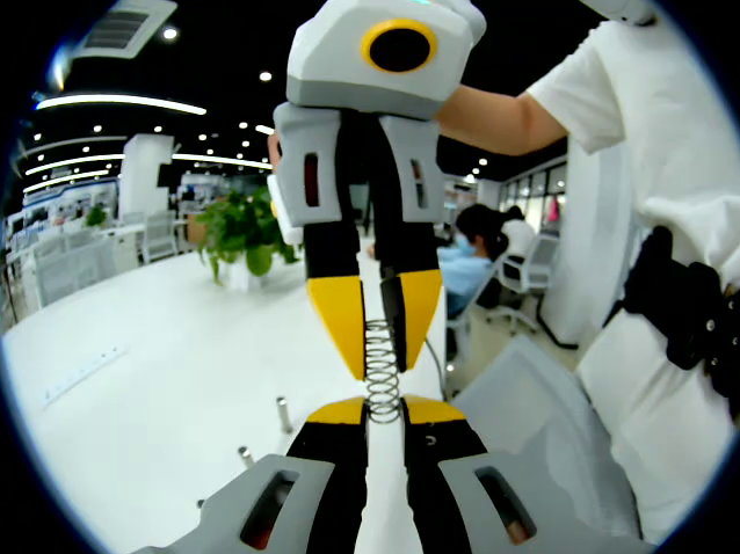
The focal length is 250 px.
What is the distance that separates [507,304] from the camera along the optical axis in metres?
2.289

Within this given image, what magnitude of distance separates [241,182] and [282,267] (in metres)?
5.782

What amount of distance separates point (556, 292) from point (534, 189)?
10.706 feet

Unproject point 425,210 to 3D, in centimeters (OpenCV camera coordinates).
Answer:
(2.5, -3.1, 10.9)

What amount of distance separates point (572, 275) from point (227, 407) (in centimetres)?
254.4

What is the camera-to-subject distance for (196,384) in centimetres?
28.5

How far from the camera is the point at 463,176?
5642 millimetres

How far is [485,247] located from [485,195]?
5.722 meters

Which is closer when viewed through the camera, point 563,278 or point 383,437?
point 383,437

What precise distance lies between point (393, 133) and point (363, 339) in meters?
0.097

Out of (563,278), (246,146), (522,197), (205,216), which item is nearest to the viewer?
(205,216)

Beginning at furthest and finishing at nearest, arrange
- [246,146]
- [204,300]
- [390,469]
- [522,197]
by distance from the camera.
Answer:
[246,146] → [522,197] → [204,300] → [390,469]

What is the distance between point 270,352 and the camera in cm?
40.4

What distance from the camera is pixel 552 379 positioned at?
186 millimetres

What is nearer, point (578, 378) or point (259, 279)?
point (578, 378)

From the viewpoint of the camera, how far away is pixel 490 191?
5659mm

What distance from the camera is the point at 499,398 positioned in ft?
0.800

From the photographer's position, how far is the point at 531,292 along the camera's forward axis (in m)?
1.920

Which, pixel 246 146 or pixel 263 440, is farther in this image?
pixel 246 146

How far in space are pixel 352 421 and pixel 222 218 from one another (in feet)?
2.155

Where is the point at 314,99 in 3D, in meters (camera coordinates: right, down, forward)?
(-0.025, -0.079, 0.086)

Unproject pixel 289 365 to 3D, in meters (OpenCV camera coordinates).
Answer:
(-0.137, 0.148, 0.380)

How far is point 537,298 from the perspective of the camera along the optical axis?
2.281m
